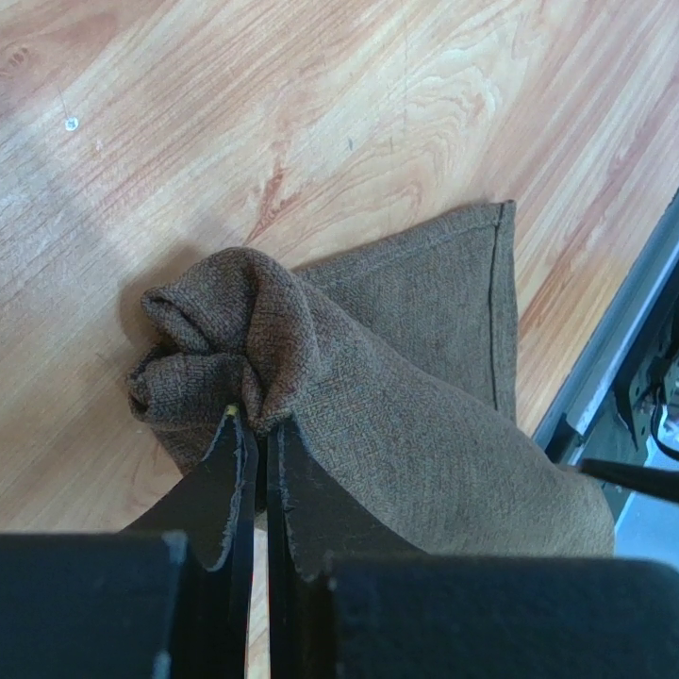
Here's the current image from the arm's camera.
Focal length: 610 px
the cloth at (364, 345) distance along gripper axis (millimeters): 34
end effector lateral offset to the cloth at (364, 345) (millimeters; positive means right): 29
